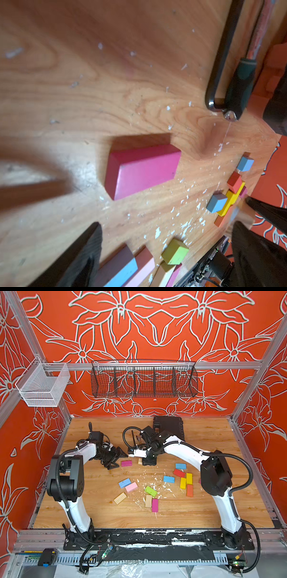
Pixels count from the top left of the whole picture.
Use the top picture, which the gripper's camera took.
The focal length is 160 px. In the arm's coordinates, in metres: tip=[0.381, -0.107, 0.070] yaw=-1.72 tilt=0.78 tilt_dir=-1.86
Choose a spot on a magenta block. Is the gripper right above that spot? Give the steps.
Magenta block: pixel (143, 171)
Where the gripper would land: (133, 194)
Error right in the image ≈ 0.010 m
Error up in the image ≈ 0.016 m
Image right, in the arm's axes = (cos(yaw), sin(yaw)) = (cos(-1.72), sin(-1.72)) = (-0.149, -0.989)
Image up, in the arm's axes = (-sin(yaw), cos(yaw)) = (0.989, -0.149)
Move = error right × image right + error up × image up = 0.010 × (-0.149, -0.989) + 0.016 × (0.989, -0.149) = (0.014, -0.012) m
Goal = tip + move = (0.381, -0.107) + (0.014, -0.012) = (0.395, -0.119) m
Distance to move = √(0.014² + (-0.012)²) = 0.018 m
Lined up (within 0.02 m)? 0.018 < 0.02, so yes
